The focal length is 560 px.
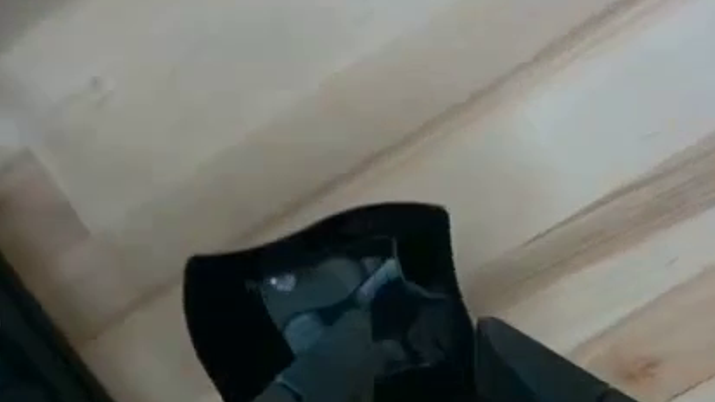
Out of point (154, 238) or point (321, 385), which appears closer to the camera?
point (321, 385)

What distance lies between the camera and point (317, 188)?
0.203m

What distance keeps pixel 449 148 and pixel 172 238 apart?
4.18 inches

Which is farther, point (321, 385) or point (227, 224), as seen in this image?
point (227, 224)

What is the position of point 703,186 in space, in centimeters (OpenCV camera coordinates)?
(12.3, -0.5, 19.5)

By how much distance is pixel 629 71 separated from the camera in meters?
0.191

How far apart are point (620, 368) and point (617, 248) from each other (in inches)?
1.86

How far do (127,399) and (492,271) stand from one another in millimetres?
151

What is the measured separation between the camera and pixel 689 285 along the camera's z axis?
200mm

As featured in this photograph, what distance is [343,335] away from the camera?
93 millimetres

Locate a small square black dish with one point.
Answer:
(253, 323)

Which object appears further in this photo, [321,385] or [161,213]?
[161,213]

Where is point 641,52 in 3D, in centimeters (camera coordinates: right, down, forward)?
(9.7, -5.0, 19.0)

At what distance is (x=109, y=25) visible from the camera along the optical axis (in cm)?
19.9

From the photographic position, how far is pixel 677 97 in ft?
0.627

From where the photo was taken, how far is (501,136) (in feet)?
0.644

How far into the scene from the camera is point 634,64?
0.625 ft
